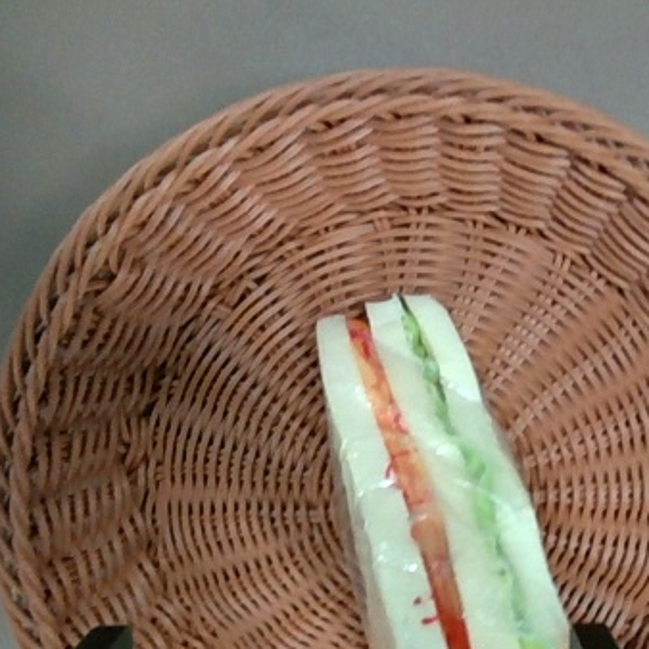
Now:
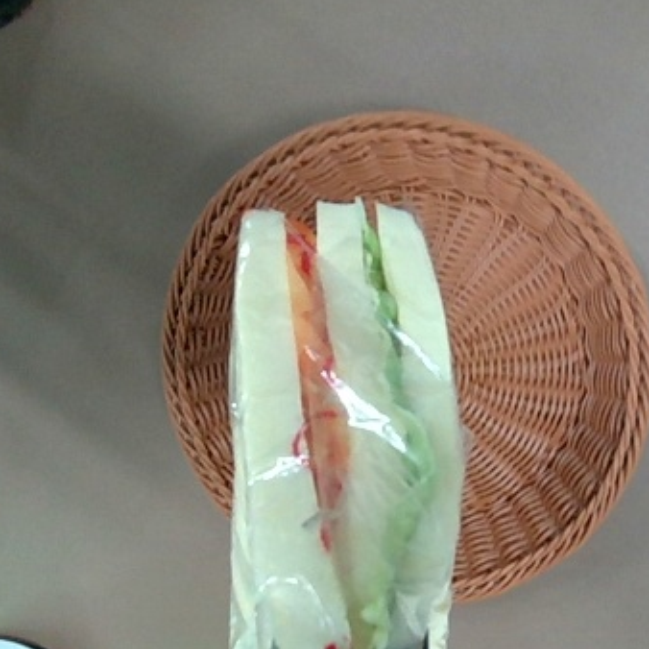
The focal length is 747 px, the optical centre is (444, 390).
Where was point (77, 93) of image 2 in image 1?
out of view
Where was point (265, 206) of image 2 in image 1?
[185, 226]
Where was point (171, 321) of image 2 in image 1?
[6, 420]
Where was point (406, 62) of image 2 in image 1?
[416, 19]
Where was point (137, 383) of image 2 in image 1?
out of view
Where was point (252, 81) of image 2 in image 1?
[166, 39]
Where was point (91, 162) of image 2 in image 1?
out of view
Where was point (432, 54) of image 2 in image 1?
[458, 9]
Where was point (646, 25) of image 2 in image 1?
out of view
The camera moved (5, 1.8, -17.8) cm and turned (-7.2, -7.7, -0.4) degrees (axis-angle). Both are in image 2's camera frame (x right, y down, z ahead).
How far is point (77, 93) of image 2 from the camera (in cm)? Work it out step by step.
In image 1: out of view, so can't triangulate
Estimated depth ≈ 47.5 cm
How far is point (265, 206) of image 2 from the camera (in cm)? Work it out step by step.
In image 1: (185, 226)
Lens distortion: small
Corrected for the turn = (185, 226) rotated by (7.2, 7.7, 0.4) degrees = (288, 131)
Disparity in y = 131 - 206 = -75 px
Pixels from centre = 131 - 390 = -259 px
Depth = (focal length × move down - pixels from centre × move ahead) / disparity = (747 × 1.8 - (-259) × (-17.8)) / (-75) = (1344.6 - 4610.2) / (-75) = -3265.6 / (-75) = 43.5 cm
